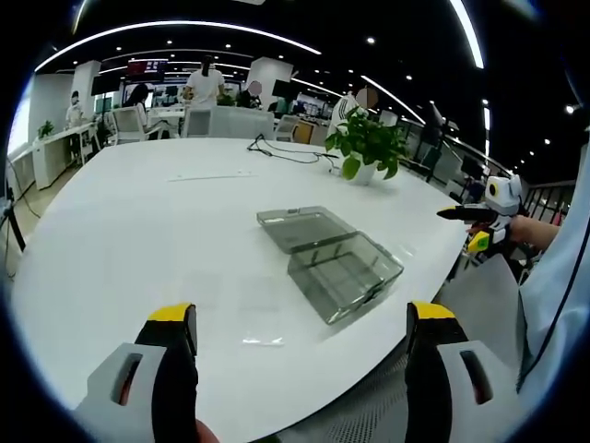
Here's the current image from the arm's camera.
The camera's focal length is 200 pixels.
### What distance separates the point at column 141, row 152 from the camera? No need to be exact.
59 centimeters

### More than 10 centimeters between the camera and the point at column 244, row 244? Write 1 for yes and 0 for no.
1

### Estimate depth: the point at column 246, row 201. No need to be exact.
45 centimeters

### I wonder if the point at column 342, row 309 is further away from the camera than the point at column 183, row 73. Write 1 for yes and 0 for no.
0

